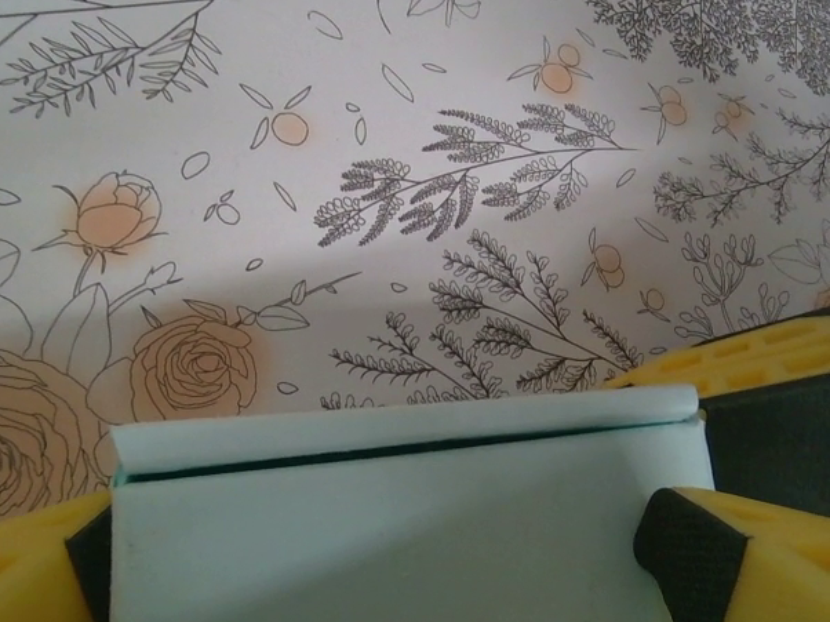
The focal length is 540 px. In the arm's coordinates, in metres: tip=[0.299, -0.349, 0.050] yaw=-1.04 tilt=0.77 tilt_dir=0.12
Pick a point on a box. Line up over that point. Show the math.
Box: pixel (403, 526)
Spot straight below the gripper: (403, 514)
Offset right in the image: about -0.004 m
Offset up in the image: about 0.000 m
Image right, in the arm's axes = (cos(yaw), sin(yaw)) = (cos(-1.04), sin(-1.04)) = (0.506, -0.862)
Image up, in the arm's axes = (-sin(yaw), cos(yaw)) = (0.862, 0.506)
Move = offset right * image right + offset up * image up = -0.004 * (0.506, -0.862) + 0.000 * (0.862, 0.506) = (-0.002, 0.003) m
Goal = tip + move = (0.299, -0.349) + (-0.002, 0.003) = (0.297, -0.346) m
Length of the move = sqrt((-0.002)^2 + 0.003^2) = 0.004 m
Already lined up (within 0.02 m)? 0.004 < 0.02, so yes
